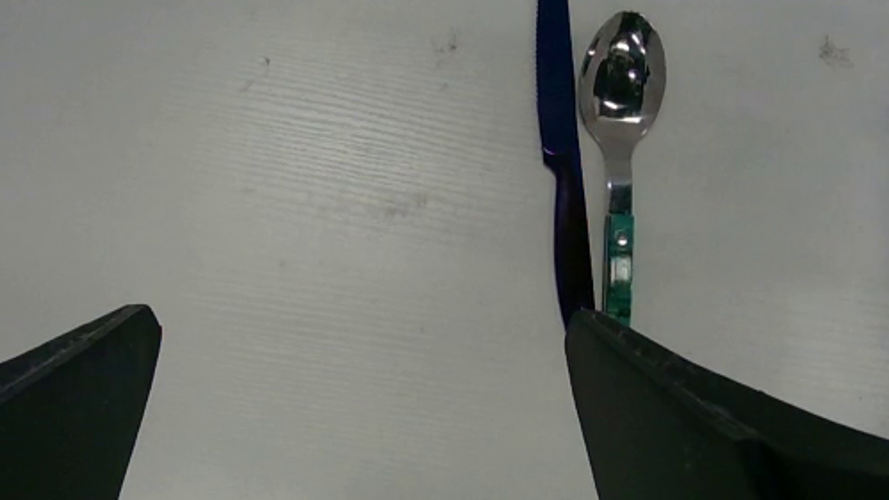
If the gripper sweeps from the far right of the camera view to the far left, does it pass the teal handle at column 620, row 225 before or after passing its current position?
before
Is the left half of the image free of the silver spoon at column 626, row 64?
yes
